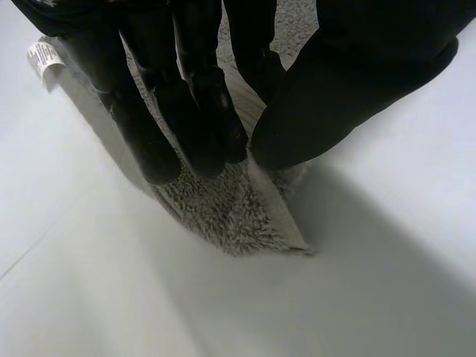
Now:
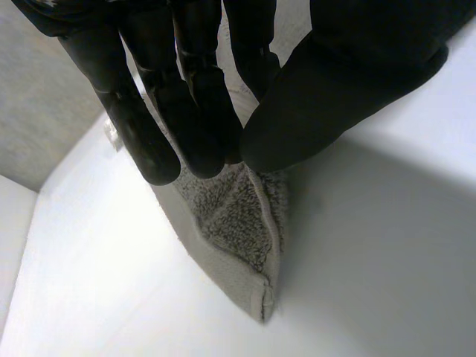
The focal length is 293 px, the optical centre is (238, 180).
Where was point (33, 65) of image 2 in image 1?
out of view
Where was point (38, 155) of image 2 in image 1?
out of view
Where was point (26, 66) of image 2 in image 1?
out of view
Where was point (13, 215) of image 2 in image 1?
out of view
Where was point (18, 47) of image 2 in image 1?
out of view
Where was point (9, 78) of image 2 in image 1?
out of view
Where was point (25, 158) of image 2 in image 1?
out of view
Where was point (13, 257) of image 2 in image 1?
out of view
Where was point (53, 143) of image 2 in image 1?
out of view
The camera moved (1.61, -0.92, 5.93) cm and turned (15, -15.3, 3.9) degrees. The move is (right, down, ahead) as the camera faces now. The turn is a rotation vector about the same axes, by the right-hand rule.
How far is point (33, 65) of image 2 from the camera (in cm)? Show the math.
Same point in image 1: out of view, so can't triangulate
Depth ≈ 52.3 cm
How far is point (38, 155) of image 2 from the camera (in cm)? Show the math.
Same point in image 1: out of view, so can't triangulate
Depth ≈ 58.7 cm
